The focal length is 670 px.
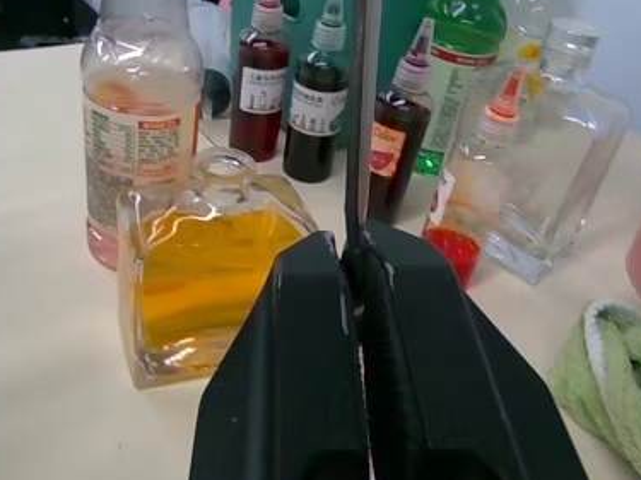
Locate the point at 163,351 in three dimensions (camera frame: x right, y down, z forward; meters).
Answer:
(-0.077, 0.054, 0.327)

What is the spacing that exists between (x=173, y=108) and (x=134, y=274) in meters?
0.10

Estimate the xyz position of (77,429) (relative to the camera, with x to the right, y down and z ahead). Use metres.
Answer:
(-0.112, 0.087, 0.307)

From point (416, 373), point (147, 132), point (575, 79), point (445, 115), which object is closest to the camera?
point (416, 373)

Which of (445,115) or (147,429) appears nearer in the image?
(147,429)

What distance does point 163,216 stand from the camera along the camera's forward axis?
1.022 feet

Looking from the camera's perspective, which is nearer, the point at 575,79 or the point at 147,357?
the point at 147,357

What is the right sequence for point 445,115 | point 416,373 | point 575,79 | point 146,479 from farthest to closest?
point 445,115 > point 575,79 > point 146,479 > point 416,373

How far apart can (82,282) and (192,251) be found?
4.11 inches

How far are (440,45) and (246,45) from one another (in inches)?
5.45

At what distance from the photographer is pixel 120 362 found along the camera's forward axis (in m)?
0.34

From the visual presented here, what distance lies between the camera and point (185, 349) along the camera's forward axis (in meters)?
0.33

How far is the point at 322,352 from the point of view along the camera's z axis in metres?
0.07

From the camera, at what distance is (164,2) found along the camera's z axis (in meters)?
0.32

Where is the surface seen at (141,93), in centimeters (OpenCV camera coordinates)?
(-9.2, -7.6, 33.6)

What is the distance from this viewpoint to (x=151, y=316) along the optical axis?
31.5 centimetres

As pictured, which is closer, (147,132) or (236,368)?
(236,368)

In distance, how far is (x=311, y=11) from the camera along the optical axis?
0.46 meters

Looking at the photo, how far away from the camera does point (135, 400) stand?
0.33 metres

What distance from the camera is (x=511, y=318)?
0.43 meters

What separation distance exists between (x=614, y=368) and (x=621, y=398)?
1.8cm

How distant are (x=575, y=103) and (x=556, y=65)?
25mm
